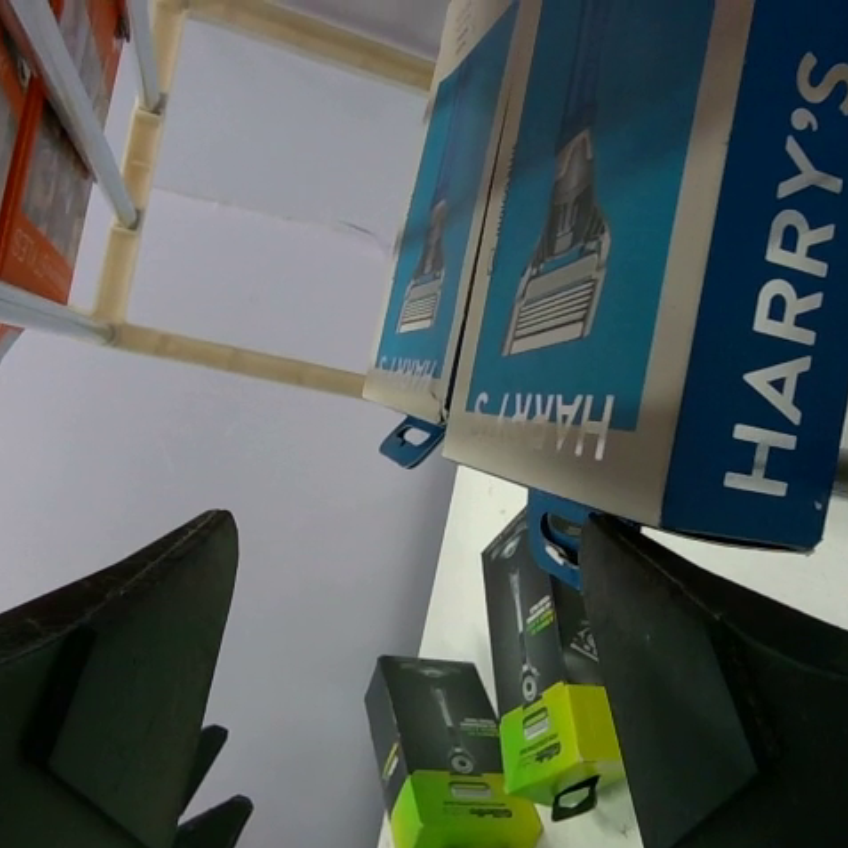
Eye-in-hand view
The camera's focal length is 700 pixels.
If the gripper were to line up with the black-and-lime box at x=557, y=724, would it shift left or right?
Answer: To bring the tool in line with the black-and-lime box at x=557, y=724, nudge it right.
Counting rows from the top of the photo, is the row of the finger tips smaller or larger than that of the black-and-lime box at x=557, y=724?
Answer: The row number is smaller for the finger tips.
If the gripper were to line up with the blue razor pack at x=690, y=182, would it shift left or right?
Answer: To bring the tool in line with the blue razor pack at x=690, y=182, nudge it right.
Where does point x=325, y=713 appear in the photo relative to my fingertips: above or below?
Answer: Point x=325, y=713 appears below the fingertips in the photo.
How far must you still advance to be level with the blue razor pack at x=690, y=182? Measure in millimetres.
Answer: Looking down the gripper's axis, the fingertips are behind the blue razor pack at x=690, y=182 by 29 mm.
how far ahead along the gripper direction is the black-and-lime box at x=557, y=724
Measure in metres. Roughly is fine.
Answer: The fingertips would come level with the black-and-lime box at x=557, y=724 after a forward move of 0.05 m.
